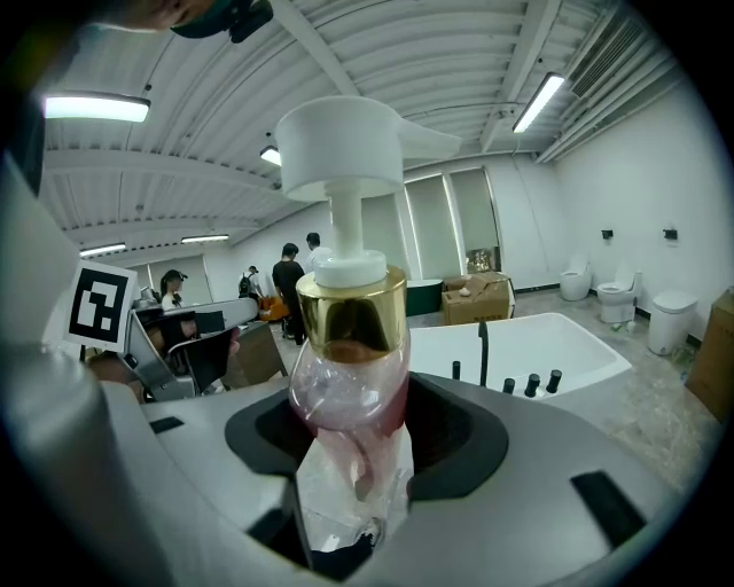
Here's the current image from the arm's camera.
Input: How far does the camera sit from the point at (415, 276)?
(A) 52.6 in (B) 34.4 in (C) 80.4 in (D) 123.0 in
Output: D
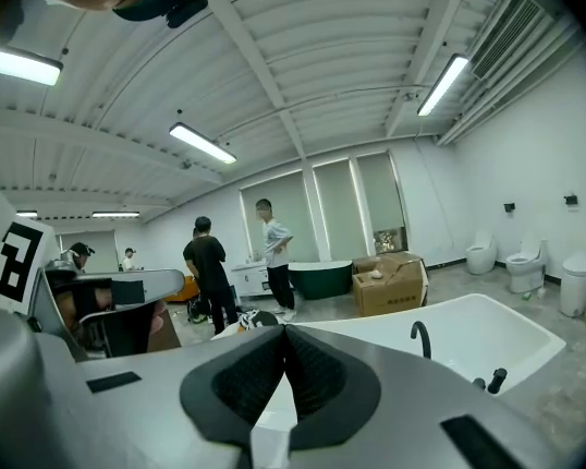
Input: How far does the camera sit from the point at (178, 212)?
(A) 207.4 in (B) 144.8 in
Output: B
